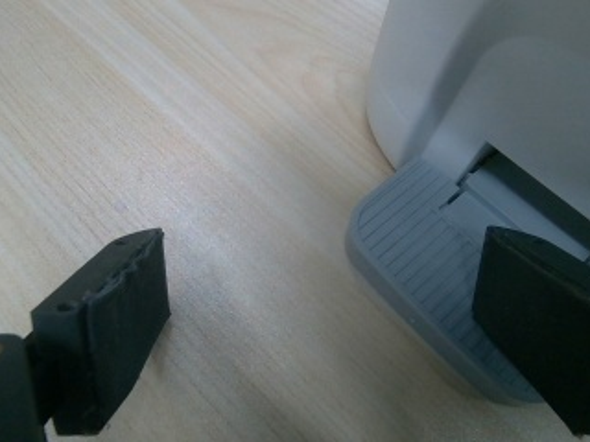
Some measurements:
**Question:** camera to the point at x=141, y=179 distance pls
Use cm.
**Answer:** 12.6 cm

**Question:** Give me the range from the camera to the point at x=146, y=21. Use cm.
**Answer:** 16.9 cm

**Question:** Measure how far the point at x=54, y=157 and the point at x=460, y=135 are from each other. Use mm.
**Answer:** 124 mm

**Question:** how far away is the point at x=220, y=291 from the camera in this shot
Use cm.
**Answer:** 11.1 cm

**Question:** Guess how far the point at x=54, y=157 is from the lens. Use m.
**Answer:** 0.126 m

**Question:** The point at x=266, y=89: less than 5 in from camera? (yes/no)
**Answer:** no

